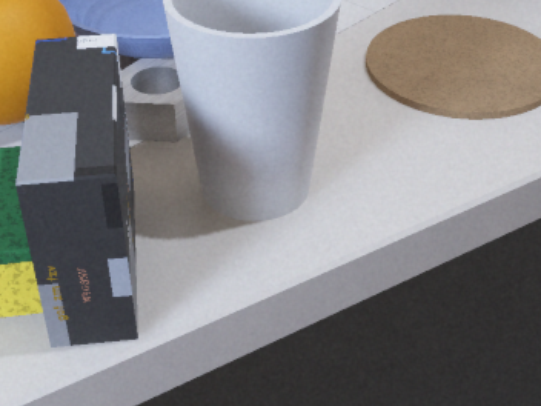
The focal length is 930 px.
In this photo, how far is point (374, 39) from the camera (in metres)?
0.48

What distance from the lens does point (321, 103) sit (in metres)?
0.35

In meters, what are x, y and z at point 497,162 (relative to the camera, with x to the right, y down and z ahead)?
(0.098, -0.018, 0.405)

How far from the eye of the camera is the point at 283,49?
317mm

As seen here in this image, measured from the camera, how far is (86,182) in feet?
0.92

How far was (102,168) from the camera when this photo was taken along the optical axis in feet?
0.92

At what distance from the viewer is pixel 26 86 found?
0.40m

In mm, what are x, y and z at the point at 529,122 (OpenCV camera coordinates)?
(119, -37, 429)

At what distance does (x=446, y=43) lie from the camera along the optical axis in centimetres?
47.8

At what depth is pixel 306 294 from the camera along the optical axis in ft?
1.17

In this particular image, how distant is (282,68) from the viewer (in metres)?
0.32
